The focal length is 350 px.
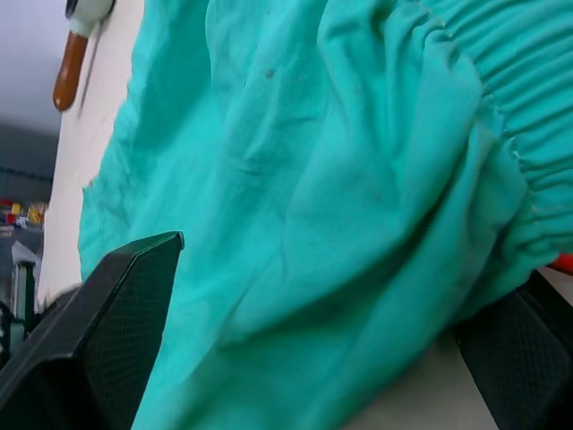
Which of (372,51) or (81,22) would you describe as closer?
(372,51)

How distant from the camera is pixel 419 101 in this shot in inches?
2.52

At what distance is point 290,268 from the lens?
3.20 inches

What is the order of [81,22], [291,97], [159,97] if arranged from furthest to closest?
[81,22], [159,97], [291,97]

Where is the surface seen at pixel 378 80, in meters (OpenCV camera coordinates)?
(0.018, -0.027, 0.072)

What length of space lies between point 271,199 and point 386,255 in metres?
0.048

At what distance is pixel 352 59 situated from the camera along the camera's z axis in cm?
7.3

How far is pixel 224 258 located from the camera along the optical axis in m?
0.125

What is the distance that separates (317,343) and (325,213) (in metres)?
0.032

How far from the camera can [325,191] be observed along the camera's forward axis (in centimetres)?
7.4

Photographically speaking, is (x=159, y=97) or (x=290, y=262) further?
(x=159, y=97)

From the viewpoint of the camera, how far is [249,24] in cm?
11.8

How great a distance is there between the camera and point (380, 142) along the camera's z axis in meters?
0.069

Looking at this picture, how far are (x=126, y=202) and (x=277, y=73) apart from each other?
0.580ft

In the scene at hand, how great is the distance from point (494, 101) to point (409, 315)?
0.135 ft

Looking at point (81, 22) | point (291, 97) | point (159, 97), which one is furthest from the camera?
point (81, 22)

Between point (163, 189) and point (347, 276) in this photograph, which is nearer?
point (347, 276)

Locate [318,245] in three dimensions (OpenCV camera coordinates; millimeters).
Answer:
(7, 7, 76)

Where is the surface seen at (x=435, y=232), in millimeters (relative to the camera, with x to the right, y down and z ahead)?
(26, 4, 63)

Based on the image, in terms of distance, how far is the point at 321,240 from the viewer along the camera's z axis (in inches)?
2.99

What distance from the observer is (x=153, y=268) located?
80 mm
